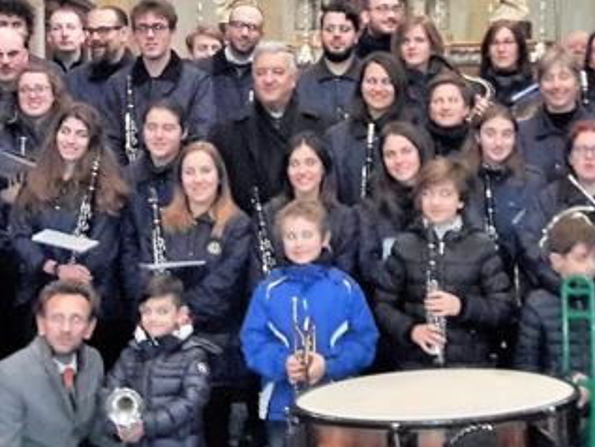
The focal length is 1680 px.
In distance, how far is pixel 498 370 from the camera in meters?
5.52

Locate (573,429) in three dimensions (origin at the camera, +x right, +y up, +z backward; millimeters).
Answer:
(853, -635, -5163)

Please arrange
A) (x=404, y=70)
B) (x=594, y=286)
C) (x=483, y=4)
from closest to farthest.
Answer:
(x=594, y=286) → (x=404, y=70) → (x=483, y=4)

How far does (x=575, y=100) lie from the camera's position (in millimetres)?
7114

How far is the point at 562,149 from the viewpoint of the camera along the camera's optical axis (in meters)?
7.03

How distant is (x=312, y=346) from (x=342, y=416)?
41.2 inches

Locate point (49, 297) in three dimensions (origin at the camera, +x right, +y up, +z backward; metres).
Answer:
(-0.88, -0.26, -6.00)

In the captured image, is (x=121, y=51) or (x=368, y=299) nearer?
(x=368, y=299)

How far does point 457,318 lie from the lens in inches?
243

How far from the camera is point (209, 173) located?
6.36 metres

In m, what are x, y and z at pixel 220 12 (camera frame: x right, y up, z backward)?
(-0.83, 2.28, -18.18)

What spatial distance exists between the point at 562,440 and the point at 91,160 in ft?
8.12

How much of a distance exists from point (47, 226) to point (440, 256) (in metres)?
1.60

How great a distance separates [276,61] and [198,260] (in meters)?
1.05

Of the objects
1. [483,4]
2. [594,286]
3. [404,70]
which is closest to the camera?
[594,286]

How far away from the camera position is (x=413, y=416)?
15.9 feet

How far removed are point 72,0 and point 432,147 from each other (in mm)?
9528

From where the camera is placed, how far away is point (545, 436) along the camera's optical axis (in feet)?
16.1

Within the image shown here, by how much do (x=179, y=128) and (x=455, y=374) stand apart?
1829 millimetres

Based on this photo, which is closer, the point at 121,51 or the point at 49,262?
the point at 49,262

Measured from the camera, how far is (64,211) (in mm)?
6654

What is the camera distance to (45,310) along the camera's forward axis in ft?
19.7

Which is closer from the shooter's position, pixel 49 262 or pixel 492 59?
pixel 49 262
